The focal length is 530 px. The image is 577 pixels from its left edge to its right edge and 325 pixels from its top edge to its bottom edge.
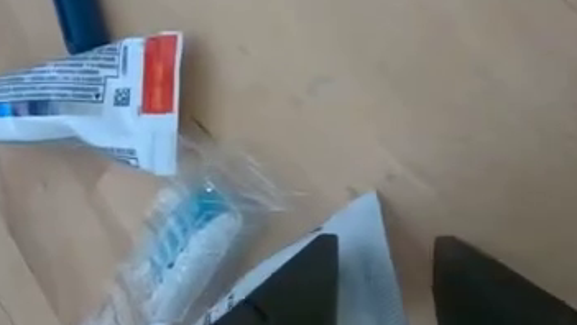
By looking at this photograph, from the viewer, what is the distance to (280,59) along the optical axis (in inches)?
5.01

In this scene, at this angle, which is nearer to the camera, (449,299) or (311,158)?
(449,299)

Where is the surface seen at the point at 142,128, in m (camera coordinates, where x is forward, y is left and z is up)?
(0.145, 0.038, 0.009)

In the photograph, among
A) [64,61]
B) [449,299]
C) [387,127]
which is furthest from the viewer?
[64,61]

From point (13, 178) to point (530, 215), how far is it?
0.578 ft

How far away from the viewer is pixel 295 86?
125mm

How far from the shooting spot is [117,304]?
17.3cm

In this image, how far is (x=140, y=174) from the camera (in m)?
0.160

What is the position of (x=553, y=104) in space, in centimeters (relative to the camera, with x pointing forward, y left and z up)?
(9.2, -4.8, 1.1)

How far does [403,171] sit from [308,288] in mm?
42

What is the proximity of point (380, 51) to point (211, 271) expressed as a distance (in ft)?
0.244

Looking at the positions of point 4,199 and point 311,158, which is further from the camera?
point 4,199

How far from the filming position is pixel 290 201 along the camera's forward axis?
129mm

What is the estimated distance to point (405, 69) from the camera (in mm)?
109

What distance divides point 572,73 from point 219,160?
0.285 feet

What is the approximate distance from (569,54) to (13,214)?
0.190 m

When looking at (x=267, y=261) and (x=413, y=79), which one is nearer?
(x=413, y=79)

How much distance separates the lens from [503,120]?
0.098 meters

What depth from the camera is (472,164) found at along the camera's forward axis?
102mm

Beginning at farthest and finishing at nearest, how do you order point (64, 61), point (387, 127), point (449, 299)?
point (64, 61), point (387, 127), point (449, 299)

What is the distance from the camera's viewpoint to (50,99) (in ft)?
0.515

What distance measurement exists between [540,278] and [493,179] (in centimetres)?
2.0

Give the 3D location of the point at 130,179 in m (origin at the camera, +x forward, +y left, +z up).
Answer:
(0.163, 0.046, -0.005)
